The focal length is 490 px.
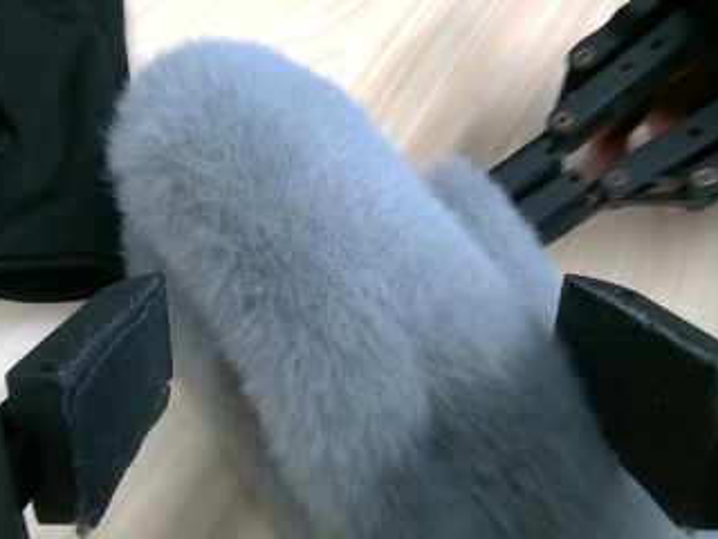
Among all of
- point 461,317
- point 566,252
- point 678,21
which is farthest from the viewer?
point 566,252

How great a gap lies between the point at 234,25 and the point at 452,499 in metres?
0.219

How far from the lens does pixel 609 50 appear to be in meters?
0.167

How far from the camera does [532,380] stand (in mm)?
90

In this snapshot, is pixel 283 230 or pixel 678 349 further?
pixel 283 230

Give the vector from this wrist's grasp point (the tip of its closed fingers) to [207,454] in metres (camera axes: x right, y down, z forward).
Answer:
(-0.044, 0.046, 0.024)

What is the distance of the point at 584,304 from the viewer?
0.092m

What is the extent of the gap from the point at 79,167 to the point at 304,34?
132 millimetres

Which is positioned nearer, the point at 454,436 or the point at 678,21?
the point at 454,436

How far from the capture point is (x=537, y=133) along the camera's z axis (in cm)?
24.8

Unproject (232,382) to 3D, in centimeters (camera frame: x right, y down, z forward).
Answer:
(-3.2, 2.8, 11.8)

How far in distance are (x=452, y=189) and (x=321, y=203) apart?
0.065m

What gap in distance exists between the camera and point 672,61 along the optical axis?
163 mm

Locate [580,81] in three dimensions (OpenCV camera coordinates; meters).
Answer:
(0.075, -0.064, 0.173)

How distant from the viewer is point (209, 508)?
13.2 centimetres

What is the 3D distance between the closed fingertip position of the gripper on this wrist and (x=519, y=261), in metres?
0.046

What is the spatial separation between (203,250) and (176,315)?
3.6 centimetres

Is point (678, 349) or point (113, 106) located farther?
point (113, 106)

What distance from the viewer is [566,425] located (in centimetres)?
8.7

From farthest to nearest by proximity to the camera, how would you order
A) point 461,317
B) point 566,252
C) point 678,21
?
point 566,252
point 678,21
point 461,317

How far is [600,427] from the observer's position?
8.8 centimetres

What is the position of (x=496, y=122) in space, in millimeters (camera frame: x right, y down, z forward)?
(66, -72, 243)

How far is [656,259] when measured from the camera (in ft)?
0.756

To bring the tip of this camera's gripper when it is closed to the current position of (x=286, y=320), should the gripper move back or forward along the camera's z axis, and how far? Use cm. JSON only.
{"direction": "back", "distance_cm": 2.4}

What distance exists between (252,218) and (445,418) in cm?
5.2

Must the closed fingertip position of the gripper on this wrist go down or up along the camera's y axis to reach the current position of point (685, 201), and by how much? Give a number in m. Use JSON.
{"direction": "up", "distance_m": 0.028}
